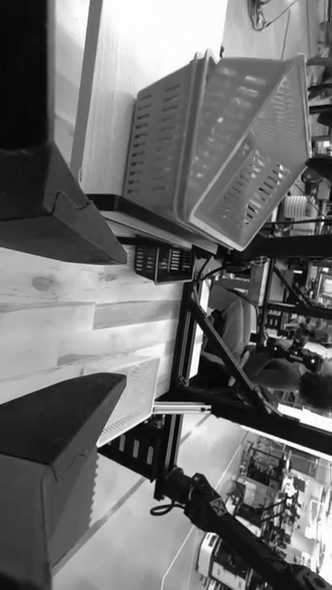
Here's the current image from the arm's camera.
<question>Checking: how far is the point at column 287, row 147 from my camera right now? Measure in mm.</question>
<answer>307 millimeters.</answer>
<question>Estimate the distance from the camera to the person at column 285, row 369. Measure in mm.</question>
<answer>1544 millimeters.</answer>
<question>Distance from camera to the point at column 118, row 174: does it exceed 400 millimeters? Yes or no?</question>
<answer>No.</answer>
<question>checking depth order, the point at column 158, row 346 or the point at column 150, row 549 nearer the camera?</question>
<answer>The point at column 158, row 346.</answer>
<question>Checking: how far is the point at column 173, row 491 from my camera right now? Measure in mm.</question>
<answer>752 millimeters.</answer>
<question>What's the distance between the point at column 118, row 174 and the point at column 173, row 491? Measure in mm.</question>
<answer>787 millimeters.</answer>
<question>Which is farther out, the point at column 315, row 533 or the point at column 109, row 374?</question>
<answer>The point at column 315, row 533.</answer>
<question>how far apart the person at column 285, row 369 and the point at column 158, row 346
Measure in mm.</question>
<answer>1119 millimeters.</answer>
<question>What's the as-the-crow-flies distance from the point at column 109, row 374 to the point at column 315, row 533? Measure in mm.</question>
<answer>5536 millimeters.</answer>
